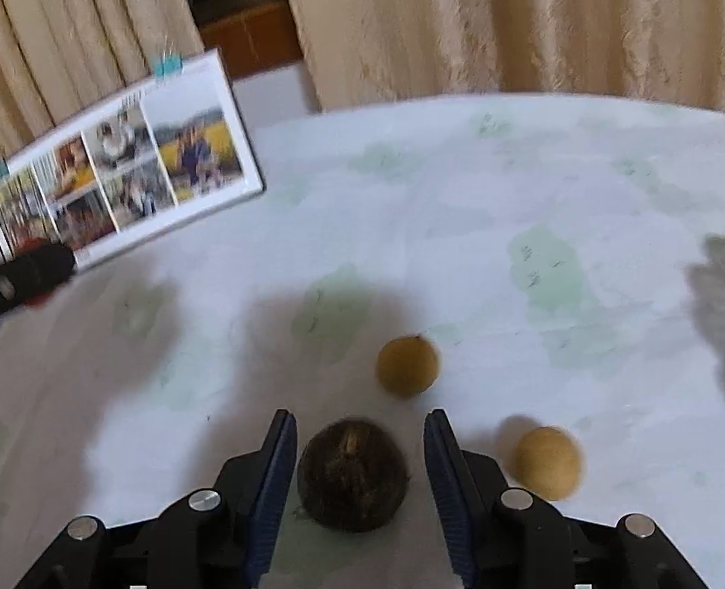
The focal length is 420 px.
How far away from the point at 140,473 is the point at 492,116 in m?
0.415

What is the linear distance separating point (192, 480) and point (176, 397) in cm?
5.5

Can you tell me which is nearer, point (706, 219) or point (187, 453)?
point (187, 453)

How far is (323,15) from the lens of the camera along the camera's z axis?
51.3 centimetres

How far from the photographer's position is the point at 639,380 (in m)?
0.156

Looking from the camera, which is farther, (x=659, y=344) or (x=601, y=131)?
(x=601, y=131)

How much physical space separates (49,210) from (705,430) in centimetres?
51.3

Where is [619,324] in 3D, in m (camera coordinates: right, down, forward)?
(0.129, 0.013, 0.181)

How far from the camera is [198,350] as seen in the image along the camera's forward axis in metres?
0.230

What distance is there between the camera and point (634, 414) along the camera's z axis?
0.145m

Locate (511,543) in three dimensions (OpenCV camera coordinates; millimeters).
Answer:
(29, 47, 65)

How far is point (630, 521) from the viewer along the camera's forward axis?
2.44 inches

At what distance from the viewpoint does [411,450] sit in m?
0.161

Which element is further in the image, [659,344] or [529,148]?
[529,148]

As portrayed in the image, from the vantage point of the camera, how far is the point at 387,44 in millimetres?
556

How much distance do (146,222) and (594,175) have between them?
0.389 m

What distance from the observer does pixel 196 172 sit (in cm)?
34.5

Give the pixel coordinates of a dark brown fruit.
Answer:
[353,476]
